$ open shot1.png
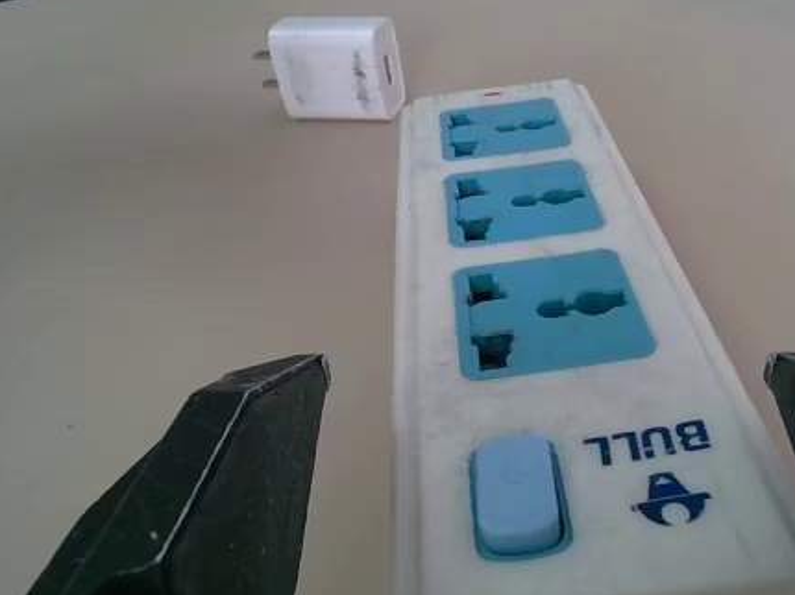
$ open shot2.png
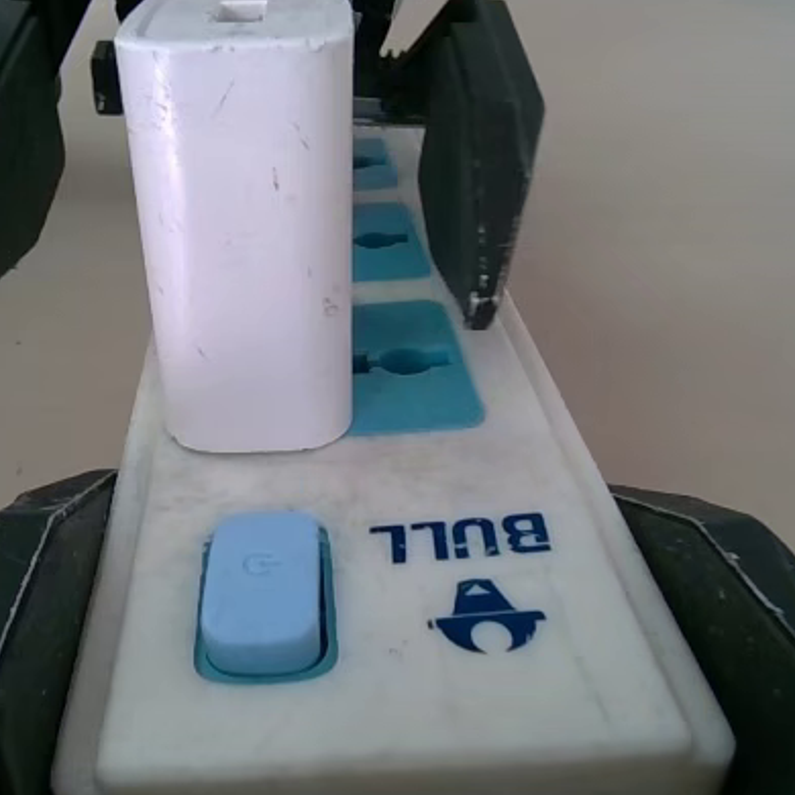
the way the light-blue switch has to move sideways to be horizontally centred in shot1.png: left.
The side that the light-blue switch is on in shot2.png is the left.
